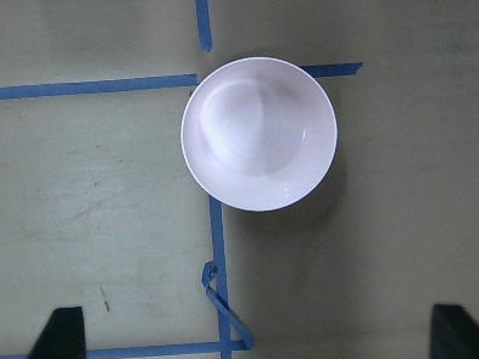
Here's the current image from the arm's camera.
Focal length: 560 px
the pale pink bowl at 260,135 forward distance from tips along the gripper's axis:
31.4 cm.
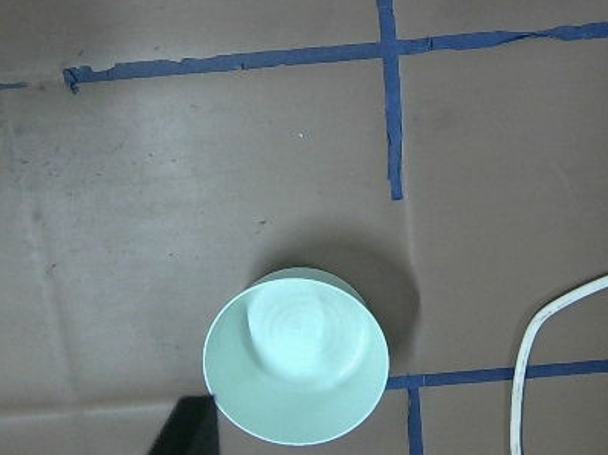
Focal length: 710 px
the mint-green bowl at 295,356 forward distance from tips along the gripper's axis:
32.7 cm.
